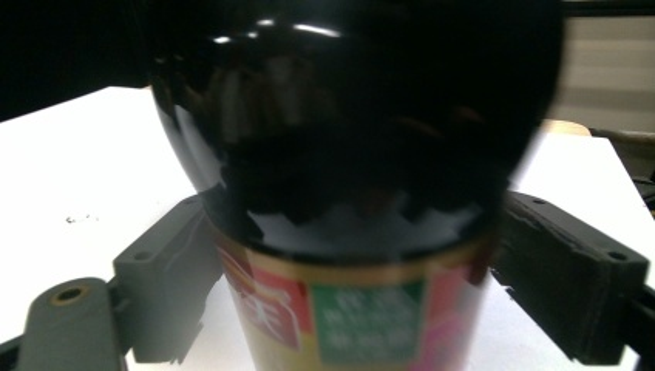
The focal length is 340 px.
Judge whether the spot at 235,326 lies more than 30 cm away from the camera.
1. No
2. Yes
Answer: 1
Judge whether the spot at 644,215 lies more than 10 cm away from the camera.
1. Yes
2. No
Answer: 1
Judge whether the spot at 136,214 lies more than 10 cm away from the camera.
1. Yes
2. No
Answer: 1
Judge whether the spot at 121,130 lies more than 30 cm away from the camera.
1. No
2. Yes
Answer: 2
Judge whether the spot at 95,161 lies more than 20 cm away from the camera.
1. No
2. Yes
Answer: 2
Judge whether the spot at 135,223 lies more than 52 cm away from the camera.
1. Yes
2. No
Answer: 2
